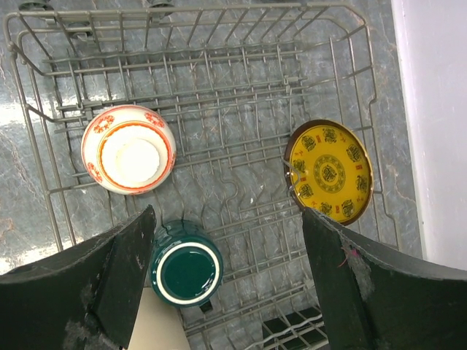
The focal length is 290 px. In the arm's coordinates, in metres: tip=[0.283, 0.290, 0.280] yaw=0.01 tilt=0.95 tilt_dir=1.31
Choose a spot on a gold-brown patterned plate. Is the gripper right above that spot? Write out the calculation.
Gold-brown patterned plate: pixel (326, 156)
Where the gripper would land: (162, 196)
Gap right in the image ≈ 0.214 m
Gap up in the image ≈ 0.055 m
Image right, in the arm's axes = (cos(yaw), sin(yaw)) = (cos(0.01), sin(0.01)) = (1.000, 0.010)
Image up, in the arm's axes = (-sin(yaw), cos(yaw)) = (-0.010, 1.000)
Move = gap right * image right + gap up * image up = 0.214 * (1.000, 0.010) + 0.055 * (-0.010, 1.000) = (0.213, 0.057) m
New position = tip + move = (0.283, 0.290) + (0.213, 0.057) = (0.496, 0.347) m
Distance to move = sqrt(0.213^2 + 0.057^2) = 0.220 m
Lined up (within 0.02 m)? 0.220 >= 0.02, so no
